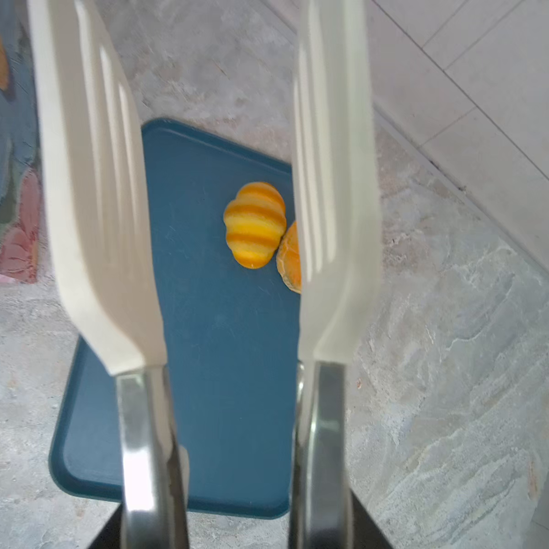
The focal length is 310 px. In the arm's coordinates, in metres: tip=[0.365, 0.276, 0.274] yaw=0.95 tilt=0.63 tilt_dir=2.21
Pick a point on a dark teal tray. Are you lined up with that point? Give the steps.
Dark teal tray: pixel (228, 307)
Where the gripper would land, going straight down: (177, 376)
Gap right in the image ≈ 0.055 m
Gap up in the image ≈ 0.071 m
Image right, in the arm's axes = (cos(yaw), sin(yaw)) = (cos(0.95), sin(0.95)) = (0.582, 0.813)
Image up, in the arm's axes = (-sin(yaw), cos(yaw)) = (-0.813, 0.582)
Move = gap right × image right + gap up × image up = 0.055 × (0.582, 0.813) + 0.071 × (-0.813, 0.582) = (-0.026, 0.086) m
Target = tip + move = (0.365, 0.276) + (-0.026, 0.086) = (0.339, 0.362) m
Distance to move = √((-0.026)² + 0.086²) = 0.090 m
Lined up (within 0.02 m)? 0.090 ≥ 0.02, so no
